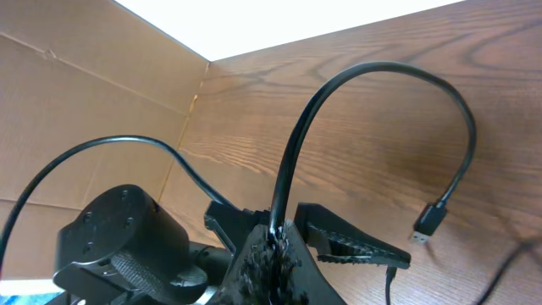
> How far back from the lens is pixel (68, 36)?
~72.2 cm
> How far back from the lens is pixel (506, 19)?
~38.7 cm
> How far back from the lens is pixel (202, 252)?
~23.2 cm
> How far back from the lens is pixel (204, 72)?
~100.2 cm
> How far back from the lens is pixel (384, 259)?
~20.2 cm
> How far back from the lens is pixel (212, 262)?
~22.2 cm
